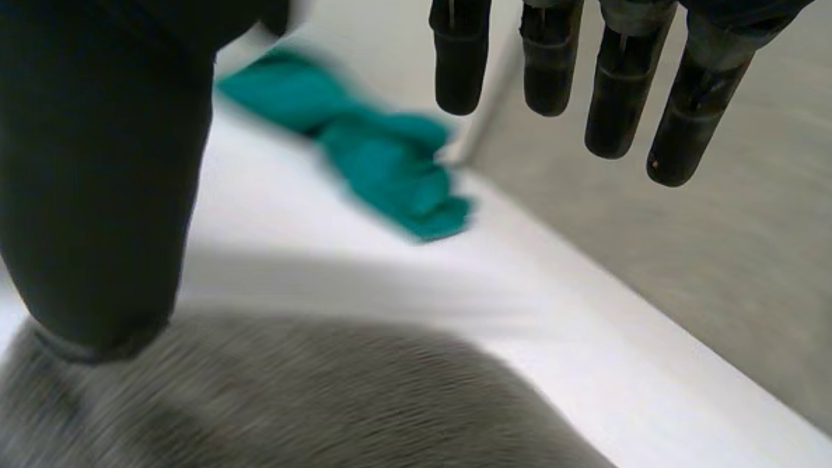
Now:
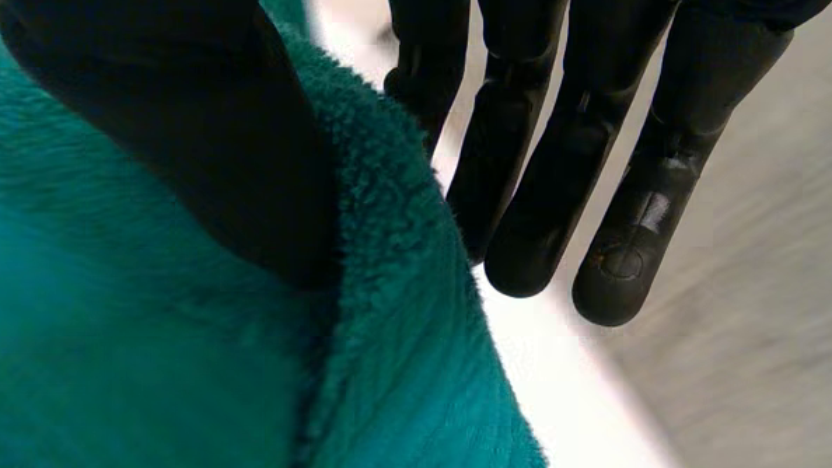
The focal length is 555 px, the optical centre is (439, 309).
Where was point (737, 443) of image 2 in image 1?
out of view
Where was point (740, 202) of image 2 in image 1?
out of view
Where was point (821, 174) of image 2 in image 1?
out of view
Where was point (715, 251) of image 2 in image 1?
out of view
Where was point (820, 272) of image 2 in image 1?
out of view
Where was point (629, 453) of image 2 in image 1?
out of view
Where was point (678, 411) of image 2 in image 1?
out of view
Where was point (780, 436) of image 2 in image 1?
out of view
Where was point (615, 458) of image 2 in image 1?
out of view
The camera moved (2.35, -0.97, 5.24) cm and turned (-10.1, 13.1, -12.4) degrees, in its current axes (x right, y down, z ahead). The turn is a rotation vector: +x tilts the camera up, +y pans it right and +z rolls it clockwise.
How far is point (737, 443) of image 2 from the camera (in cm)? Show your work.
In image 1: out of view, so can't triangulate
Estimated depth ≈ 55.2 cm
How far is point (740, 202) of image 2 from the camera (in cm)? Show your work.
In image 1: out of view, so can't triangulate
Estimated depth ≈ 56.3 cm
